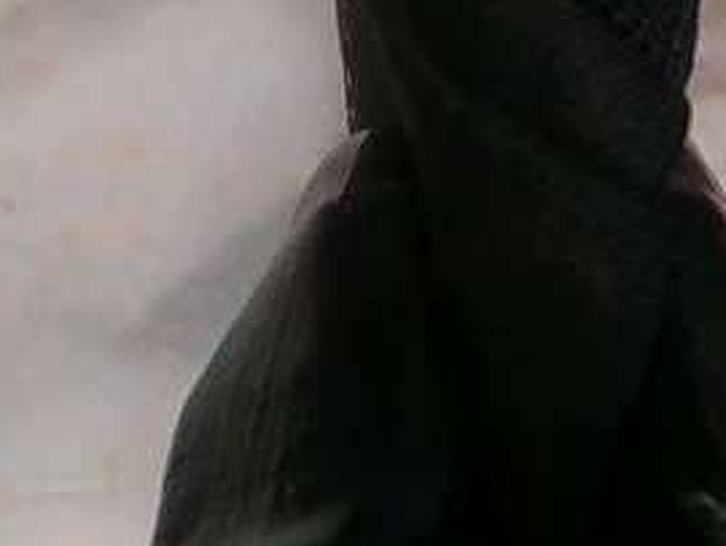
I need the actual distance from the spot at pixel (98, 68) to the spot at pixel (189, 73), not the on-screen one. Around 5.9 centimeters
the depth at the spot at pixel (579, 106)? Around 5.9 centimeters
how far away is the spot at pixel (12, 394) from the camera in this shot Around 69.6 centimeters
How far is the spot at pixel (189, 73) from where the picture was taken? Around 69.9 centimeters
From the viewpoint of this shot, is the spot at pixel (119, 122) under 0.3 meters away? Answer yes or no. No
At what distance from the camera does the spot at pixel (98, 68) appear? Around 69.7 centimeters
